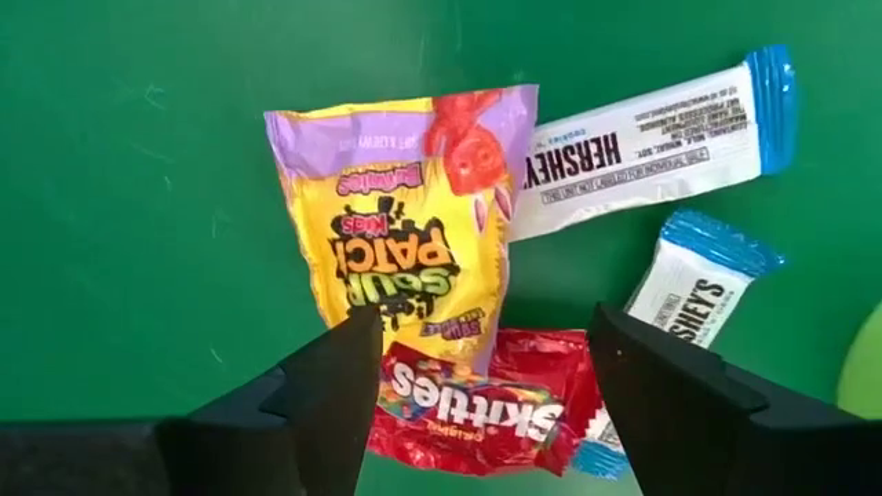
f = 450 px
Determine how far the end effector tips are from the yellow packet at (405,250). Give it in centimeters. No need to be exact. About 3 cm straight-line.
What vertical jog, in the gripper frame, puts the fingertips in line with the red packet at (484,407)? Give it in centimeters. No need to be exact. Move 4 cm down.
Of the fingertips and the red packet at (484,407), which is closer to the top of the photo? The fingertips are closer to the top edge than the red packet at (484,407).
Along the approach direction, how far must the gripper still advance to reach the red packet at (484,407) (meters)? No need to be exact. 0.02 m.
